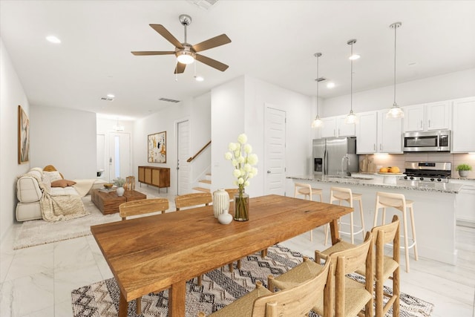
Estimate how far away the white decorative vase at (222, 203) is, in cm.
170.6
